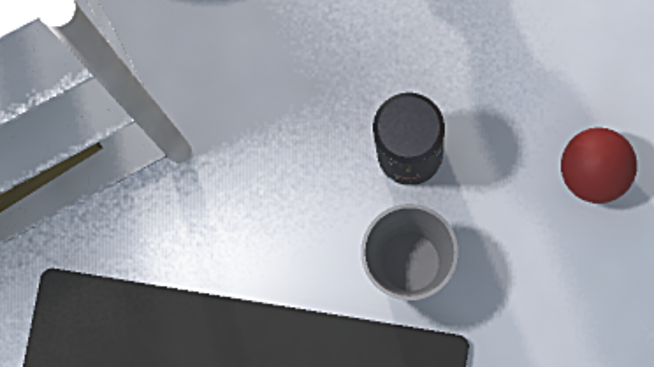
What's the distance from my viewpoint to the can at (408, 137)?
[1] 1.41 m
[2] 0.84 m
1

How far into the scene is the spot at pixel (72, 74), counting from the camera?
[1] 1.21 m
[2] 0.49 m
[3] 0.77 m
1

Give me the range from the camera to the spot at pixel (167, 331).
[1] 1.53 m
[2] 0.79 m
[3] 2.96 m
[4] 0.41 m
1

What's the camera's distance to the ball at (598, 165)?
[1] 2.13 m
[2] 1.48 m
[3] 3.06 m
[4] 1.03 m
2

